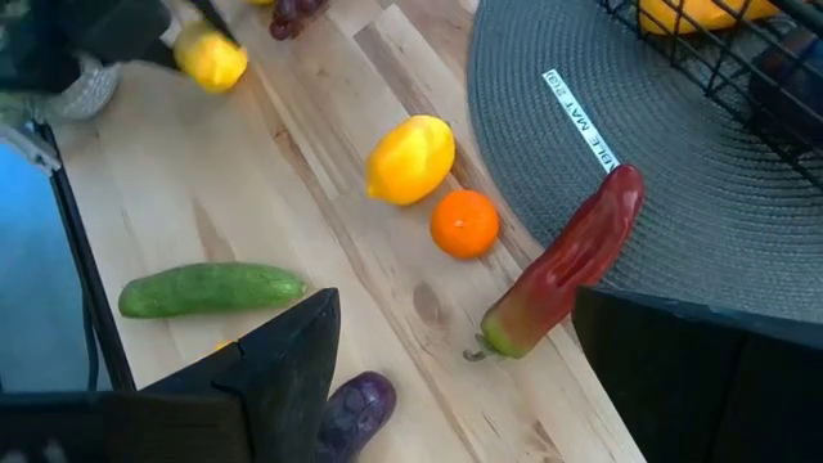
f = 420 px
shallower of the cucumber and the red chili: The red chili
